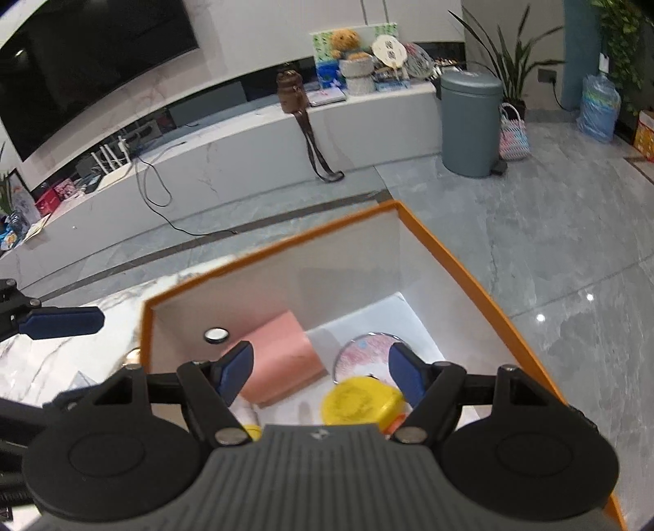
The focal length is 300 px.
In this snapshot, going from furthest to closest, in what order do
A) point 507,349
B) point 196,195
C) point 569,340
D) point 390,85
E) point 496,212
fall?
1. point 196,195
2. point 390,85
3. point 496,212
4. point 569,340
5. point 507,349

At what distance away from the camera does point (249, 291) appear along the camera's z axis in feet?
0.76

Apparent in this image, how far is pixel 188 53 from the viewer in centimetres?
97.8

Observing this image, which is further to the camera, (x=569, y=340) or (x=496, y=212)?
(x=496, y=212)

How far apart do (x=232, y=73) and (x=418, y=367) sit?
56.01 inches

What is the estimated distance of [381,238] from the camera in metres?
0.24

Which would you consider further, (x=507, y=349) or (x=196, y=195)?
(x=196, y=195)

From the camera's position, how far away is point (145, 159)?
1178mm

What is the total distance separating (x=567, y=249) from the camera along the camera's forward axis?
0.76m

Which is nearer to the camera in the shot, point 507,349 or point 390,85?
point 507,349

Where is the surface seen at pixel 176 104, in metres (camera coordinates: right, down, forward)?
(-0.687, -0.805, 1.165)

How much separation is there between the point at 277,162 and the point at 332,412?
1142 mm

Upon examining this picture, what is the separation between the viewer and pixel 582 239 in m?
0.77

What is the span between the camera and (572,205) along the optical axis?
0.87 m

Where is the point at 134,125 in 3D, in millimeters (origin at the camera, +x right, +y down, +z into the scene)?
(-917, -732, 1165)

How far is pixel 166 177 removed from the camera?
1.14 meters

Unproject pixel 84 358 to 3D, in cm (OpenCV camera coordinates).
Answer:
(-34.2, 12.0, 33.1)

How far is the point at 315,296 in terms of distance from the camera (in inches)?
10.37

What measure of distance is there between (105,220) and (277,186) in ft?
2.90

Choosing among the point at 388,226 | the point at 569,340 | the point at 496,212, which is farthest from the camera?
the point at 496,212

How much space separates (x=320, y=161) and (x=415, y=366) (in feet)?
3.95

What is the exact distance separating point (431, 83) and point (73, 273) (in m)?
2.05

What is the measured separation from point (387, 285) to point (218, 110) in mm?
1363
